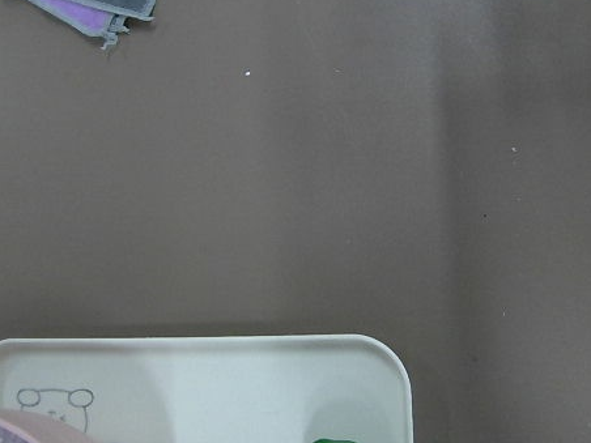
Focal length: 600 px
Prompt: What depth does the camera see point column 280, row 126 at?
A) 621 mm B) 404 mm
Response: B

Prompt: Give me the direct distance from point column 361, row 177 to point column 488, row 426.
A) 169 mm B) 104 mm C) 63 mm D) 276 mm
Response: A

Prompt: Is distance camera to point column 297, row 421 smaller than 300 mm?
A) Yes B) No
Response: B

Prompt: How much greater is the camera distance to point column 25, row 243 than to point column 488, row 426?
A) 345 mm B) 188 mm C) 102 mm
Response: C

